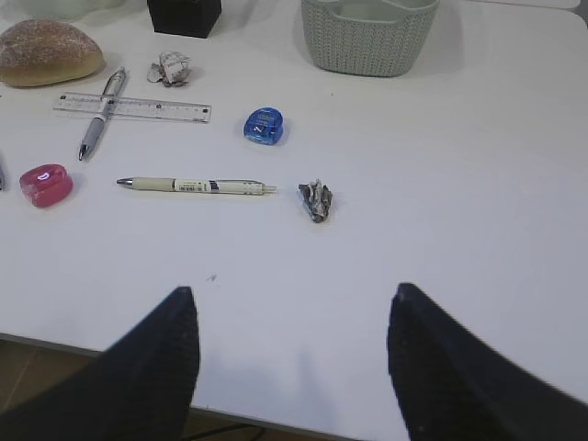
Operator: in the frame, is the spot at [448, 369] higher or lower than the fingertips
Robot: lower
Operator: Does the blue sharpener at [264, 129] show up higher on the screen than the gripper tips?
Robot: yes
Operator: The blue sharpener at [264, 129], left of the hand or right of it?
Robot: left
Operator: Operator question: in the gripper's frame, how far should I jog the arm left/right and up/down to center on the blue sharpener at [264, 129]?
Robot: left: 0.8 inches, then down: 1.9 inches
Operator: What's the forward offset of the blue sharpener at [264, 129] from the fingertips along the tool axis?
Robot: 13.7 inches
